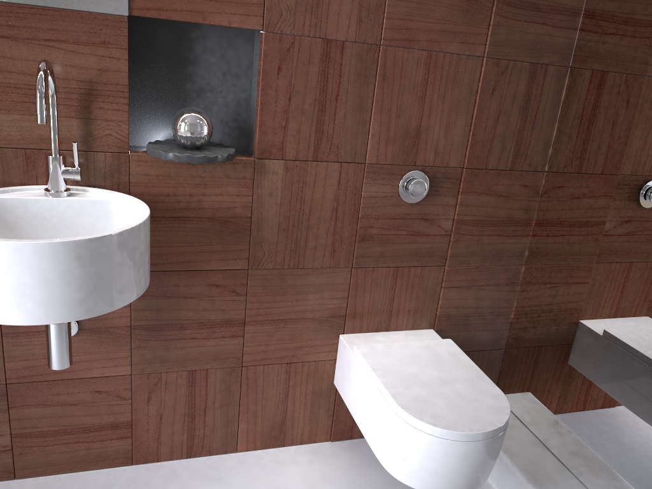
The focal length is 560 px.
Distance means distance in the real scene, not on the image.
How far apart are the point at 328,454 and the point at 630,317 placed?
100cm

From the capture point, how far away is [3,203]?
1280 millimetres

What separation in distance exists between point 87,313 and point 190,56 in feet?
2.42

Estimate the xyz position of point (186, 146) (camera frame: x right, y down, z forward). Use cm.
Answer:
(-35, -24, 140)

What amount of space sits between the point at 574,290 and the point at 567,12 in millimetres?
805

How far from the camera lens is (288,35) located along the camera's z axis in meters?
1.42

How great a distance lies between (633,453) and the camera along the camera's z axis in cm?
148

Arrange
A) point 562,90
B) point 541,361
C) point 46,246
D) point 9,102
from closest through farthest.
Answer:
point 46,246 → point 9,102 → point 562,90 → point 541,361

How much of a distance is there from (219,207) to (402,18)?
694mm

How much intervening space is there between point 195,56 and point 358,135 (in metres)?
0.48

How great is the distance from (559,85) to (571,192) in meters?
0.32

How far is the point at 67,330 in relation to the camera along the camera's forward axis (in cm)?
133

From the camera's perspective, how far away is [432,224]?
1.73 m

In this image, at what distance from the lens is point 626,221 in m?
1.49

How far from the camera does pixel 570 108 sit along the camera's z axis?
1684mm

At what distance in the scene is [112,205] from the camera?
135 centimetres

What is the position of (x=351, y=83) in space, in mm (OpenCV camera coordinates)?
(69, -431, 1509)

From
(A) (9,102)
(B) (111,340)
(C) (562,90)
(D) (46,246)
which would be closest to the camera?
(D) (46,246)

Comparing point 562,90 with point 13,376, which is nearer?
point 13,376

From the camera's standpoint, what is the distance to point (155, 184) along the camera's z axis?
1445 mm

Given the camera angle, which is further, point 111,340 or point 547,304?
point 547,304

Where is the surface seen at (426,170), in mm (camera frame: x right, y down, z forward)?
(295, -216, 1662)

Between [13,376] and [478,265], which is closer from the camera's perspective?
[13,376]
